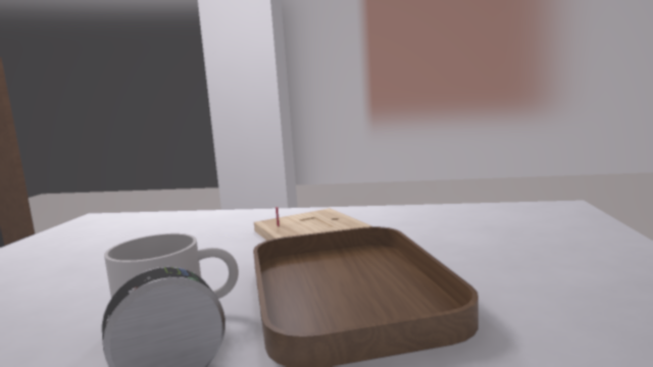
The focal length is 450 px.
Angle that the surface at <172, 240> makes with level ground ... 90 degrees
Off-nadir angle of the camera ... 79 degrees
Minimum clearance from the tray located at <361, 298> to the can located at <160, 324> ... 1.3 inches
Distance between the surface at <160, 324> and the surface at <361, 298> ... 8.1 inches
